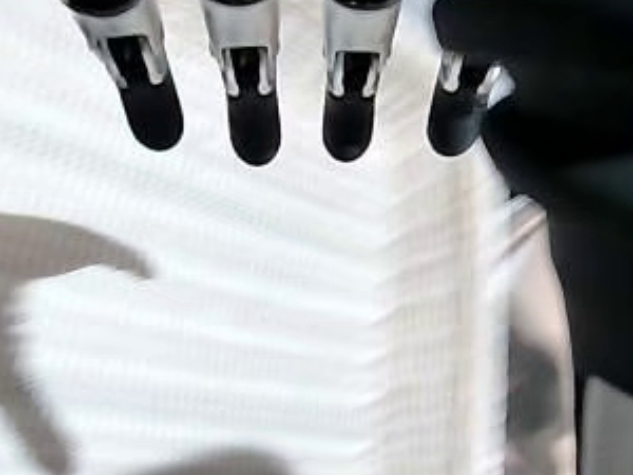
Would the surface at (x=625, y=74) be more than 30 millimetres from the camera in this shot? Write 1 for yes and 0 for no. 1
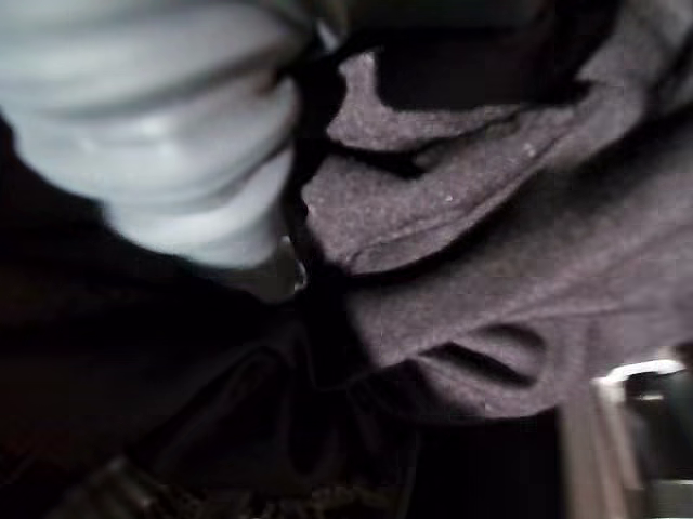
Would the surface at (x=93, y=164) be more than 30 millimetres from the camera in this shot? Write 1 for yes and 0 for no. 1
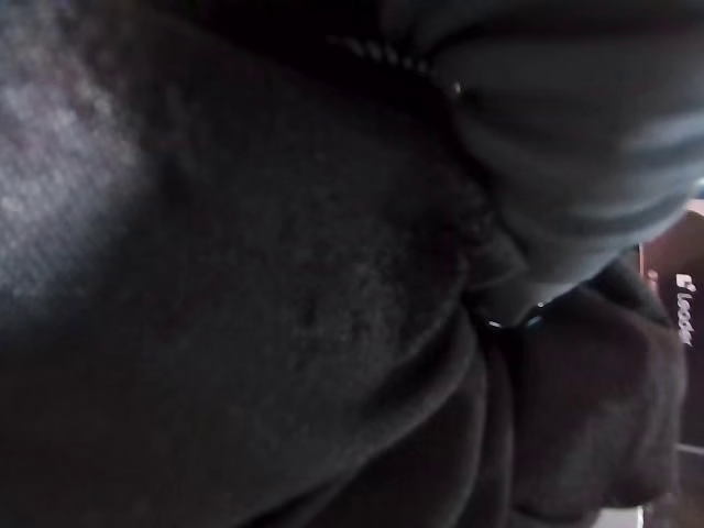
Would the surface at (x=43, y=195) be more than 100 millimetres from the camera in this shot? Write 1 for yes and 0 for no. 0
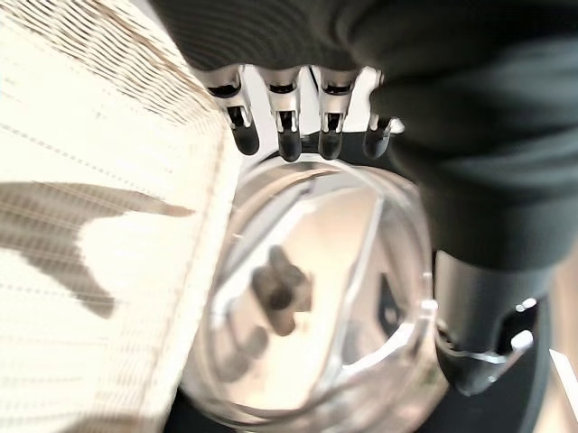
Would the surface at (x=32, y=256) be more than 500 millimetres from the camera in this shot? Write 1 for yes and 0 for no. 0
